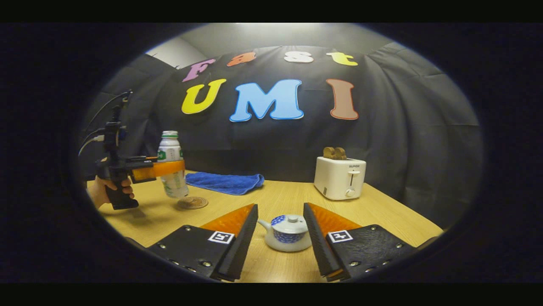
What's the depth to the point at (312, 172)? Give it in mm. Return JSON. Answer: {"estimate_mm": 610}
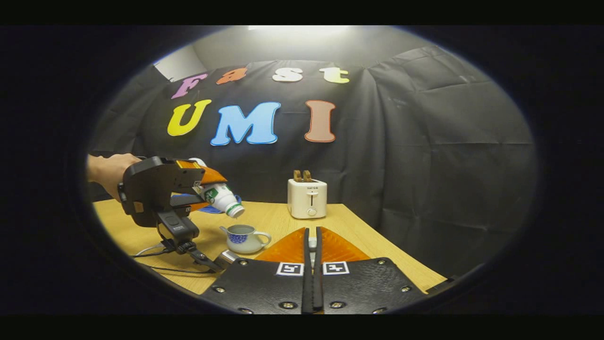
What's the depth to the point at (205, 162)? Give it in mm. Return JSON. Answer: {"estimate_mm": 676}
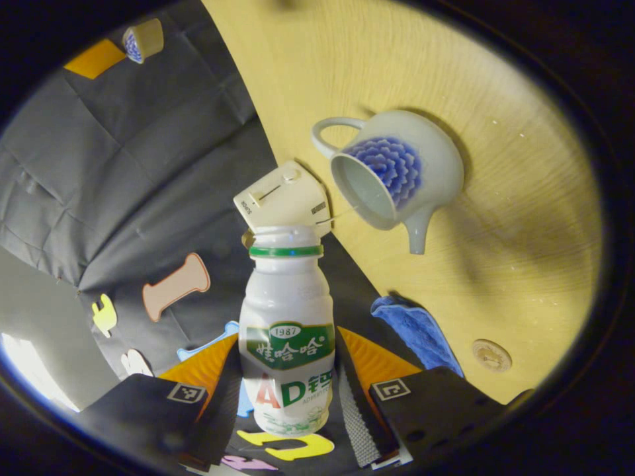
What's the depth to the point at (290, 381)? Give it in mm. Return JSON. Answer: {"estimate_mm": 88}
